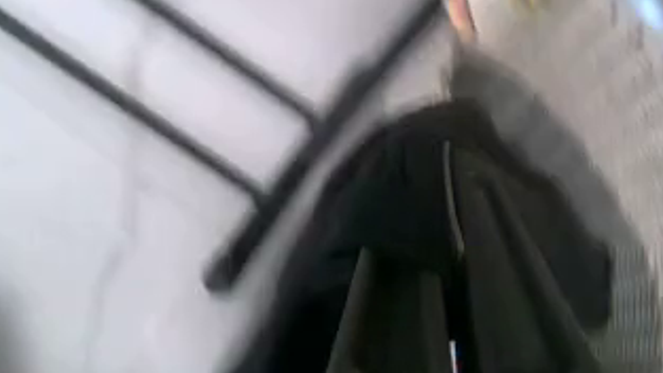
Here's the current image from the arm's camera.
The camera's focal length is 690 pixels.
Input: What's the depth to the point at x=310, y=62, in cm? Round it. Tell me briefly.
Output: The distance between the lens and the point at x=310, y=62 is 101 centimeters.
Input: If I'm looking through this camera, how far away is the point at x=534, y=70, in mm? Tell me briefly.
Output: In this image, the depth of the point at x=534, y=70 is roughly 733 millimeters.
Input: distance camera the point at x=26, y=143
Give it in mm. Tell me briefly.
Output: Relative to the camera, the point at x=26, y=143 sits at a depth of 842 millimeters.
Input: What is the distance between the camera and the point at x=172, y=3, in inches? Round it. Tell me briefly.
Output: From where the picture was taken, the point at x=172, y=3 is about 38 inches away.
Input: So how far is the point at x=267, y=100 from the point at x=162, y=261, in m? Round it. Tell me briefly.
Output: Measured in 3D, the distance from the point at x=267, y=100 to the point at x=162, y=261 is 0.27 meters.
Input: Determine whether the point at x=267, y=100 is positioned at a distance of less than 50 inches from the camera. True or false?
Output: True
